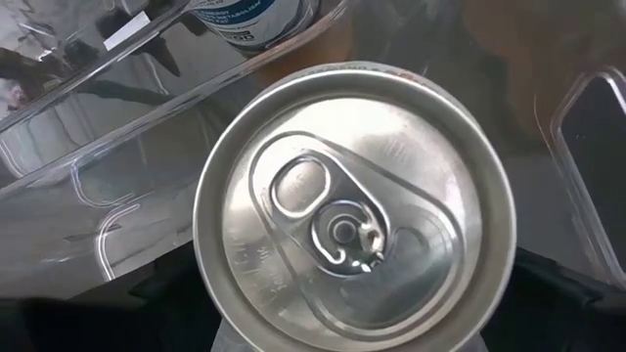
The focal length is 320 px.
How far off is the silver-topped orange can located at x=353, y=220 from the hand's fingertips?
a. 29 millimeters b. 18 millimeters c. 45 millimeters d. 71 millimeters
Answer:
c
